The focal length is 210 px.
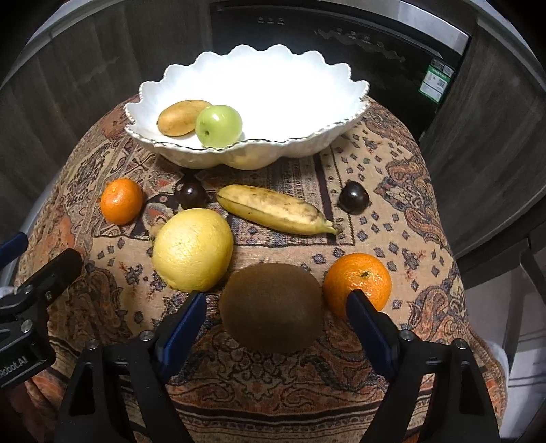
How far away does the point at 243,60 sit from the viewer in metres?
0.250

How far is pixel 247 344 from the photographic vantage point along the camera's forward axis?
108 millimetres

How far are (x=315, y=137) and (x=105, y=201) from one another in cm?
19.2

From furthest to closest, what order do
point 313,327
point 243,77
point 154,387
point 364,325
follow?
point 243,77 → point 313,327 → point 364,325 → point 154,387

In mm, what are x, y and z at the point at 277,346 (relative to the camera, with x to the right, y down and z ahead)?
(1, 62, 105)

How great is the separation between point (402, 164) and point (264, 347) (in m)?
0.246

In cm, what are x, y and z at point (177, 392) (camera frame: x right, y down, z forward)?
(-7.2, 11.6, 10.9)

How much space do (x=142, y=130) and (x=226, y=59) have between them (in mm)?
202

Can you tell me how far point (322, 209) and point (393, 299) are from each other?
100 mm

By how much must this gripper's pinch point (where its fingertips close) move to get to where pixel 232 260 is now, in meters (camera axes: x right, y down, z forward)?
(-0.035, -0.016, 0.033)

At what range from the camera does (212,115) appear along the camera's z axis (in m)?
0.171

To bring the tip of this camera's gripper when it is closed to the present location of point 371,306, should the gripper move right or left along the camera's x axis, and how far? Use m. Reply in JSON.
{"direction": "right", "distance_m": 0.045}

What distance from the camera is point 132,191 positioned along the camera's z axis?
15.9 cm

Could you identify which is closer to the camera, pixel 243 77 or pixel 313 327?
pixel 313 327

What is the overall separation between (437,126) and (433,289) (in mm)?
349

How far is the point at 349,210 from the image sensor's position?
0.177m

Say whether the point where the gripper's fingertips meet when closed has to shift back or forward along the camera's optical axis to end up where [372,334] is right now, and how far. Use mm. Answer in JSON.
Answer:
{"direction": "back", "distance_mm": 52}

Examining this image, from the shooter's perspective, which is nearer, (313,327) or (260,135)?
(313,327)

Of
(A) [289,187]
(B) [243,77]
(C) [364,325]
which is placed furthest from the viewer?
(B) [243,77]

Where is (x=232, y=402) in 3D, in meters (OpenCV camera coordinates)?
(-0.031, 0.117, 0.111)

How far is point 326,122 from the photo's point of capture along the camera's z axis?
0.211 metres

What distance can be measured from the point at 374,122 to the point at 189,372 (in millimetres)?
363

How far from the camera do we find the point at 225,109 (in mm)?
174

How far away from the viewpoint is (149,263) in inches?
6.14

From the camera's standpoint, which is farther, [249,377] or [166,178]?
[166,178]

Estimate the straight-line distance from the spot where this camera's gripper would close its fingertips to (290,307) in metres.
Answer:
0.024

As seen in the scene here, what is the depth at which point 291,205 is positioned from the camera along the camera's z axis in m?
0.157
